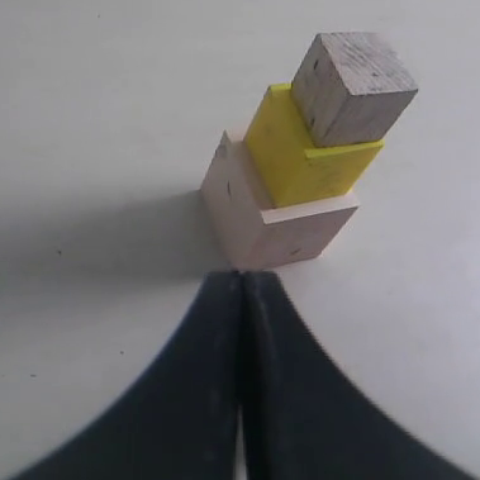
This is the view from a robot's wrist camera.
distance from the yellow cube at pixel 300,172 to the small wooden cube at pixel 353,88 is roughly 6.9 centimetres
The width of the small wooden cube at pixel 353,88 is 7.2 centimetres.
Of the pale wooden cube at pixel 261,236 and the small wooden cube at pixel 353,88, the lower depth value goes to the small wooden cube.
